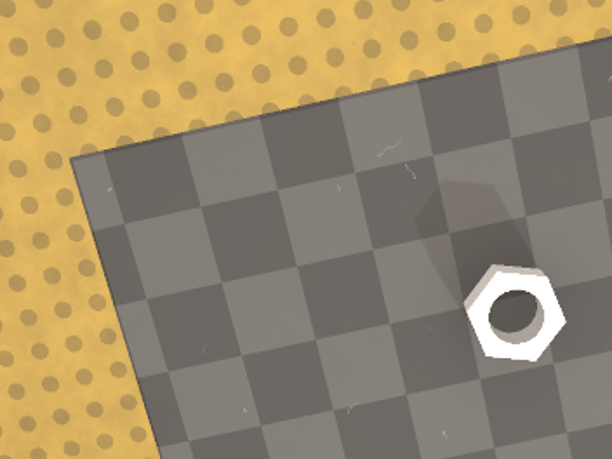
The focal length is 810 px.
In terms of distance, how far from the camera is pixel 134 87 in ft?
3.98

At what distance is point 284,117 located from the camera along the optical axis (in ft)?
1.21

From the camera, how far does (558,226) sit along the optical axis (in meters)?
0.36

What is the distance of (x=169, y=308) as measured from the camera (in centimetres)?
38.7

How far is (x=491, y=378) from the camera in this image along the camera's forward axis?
37.3 centimetres

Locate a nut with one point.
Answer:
(524, 338)
